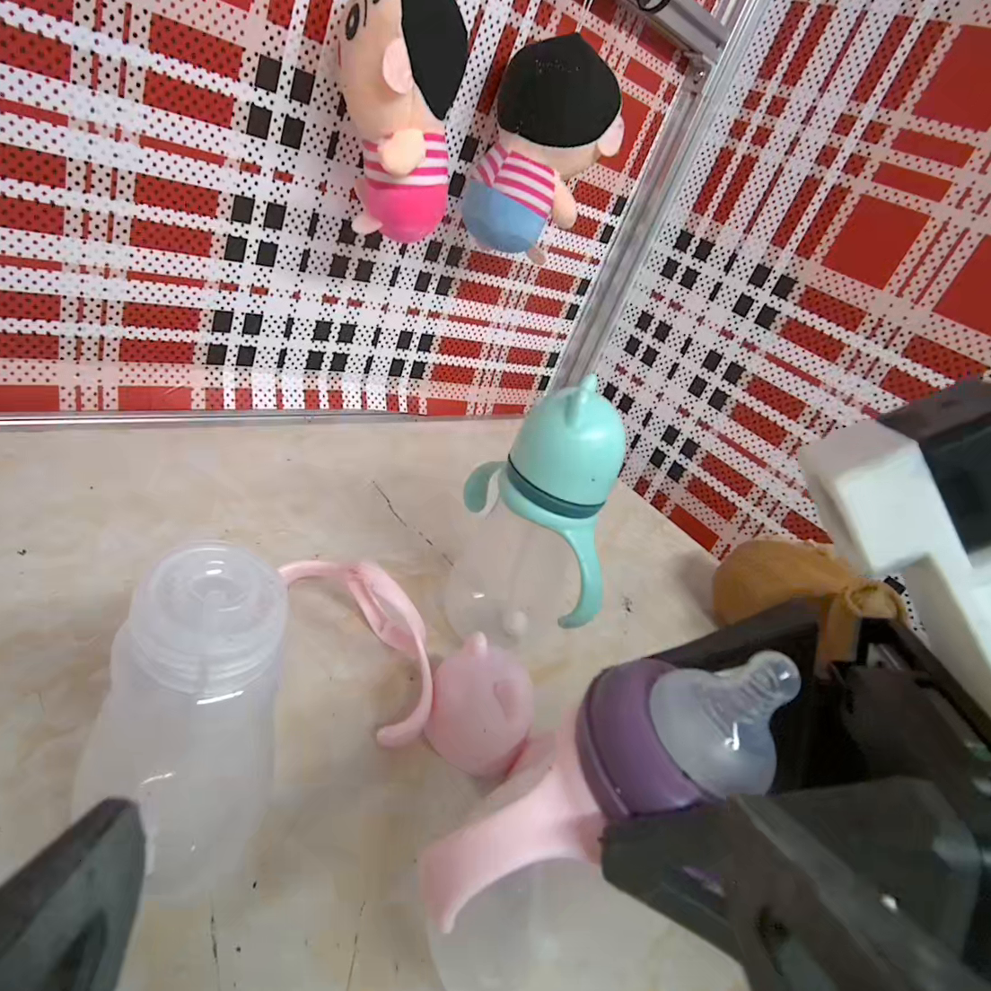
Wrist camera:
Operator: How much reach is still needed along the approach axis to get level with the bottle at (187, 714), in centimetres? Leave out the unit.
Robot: 8.6
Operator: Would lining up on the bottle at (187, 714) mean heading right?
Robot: Nope
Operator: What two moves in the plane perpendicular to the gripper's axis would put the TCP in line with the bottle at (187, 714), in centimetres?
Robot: left 8.0, down 6.7
